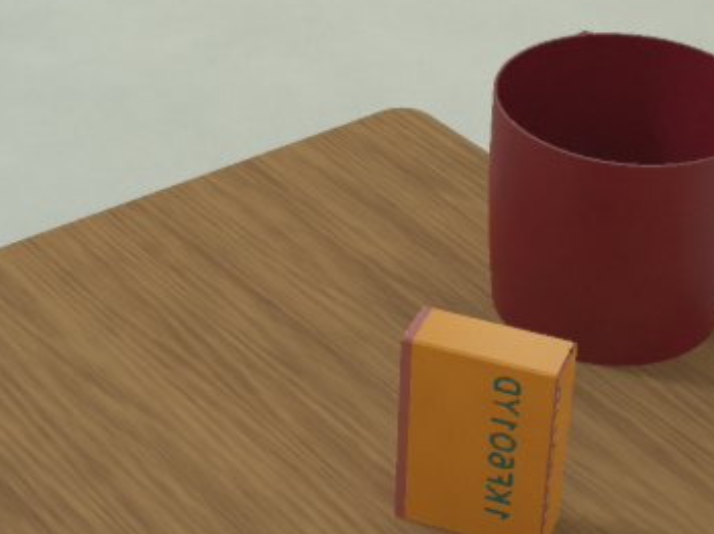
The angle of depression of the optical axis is 34°.
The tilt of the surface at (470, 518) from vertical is 0°.
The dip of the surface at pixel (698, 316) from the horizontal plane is 84°.
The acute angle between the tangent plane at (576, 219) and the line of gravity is 1°.
